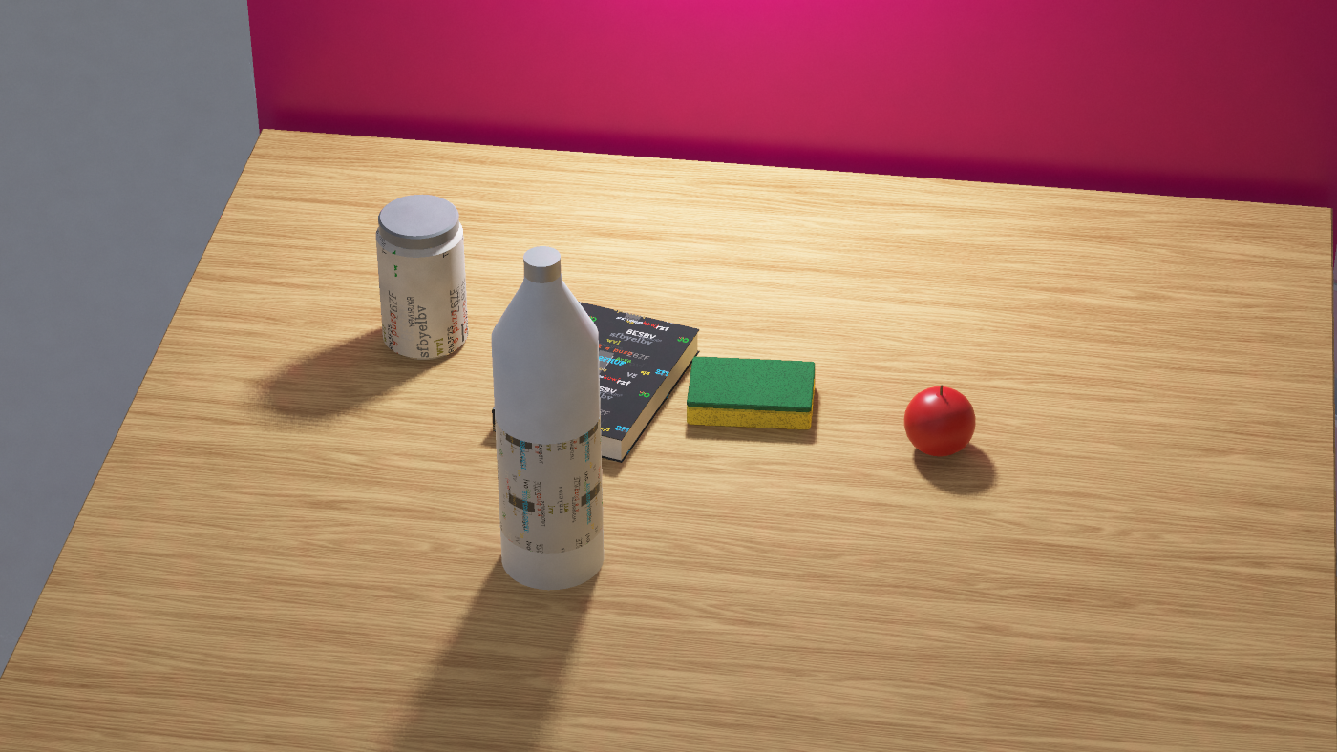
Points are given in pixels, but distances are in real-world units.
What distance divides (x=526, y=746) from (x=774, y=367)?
0.53 meters

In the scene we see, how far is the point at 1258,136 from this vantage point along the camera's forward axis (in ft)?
10.94

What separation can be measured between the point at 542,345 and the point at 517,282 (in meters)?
0.52

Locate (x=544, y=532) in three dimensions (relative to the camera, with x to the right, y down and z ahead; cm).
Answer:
(-10.4, 13.2, 283.3)

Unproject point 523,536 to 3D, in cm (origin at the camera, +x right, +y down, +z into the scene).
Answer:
(-12.2, 13.5, 284.3)

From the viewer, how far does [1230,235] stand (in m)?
3.30

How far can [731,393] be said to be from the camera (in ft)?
10.01

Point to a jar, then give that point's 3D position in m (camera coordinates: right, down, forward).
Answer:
(421, 277), at (-0.225, -0.090, 3.084)

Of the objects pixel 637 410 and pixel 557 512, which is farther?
pixel 637 410

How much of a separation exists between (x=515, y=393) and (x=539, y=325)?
6.5 cm

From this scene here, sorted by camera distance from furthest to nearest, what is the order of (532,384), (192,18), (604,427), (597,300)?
(192,18), (597,300), (604,427), (532,384)

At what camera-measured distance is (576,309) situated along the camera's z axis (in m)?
2.75

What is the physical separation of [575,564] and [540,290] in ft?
0.88

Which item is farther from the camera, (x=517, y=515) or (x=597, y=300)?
(x=597, y=300)

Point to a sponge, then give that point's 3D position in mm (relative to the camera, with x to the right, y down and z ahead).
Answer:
[751, 392], at (75, 15, 3053)

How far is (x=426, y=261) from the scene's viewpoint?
3.08m

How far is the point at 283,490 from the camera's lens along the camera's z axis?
9.791ft

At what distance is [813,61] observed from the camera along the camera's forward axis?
132.40 inches

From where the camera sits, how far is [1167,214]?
10.944 ft
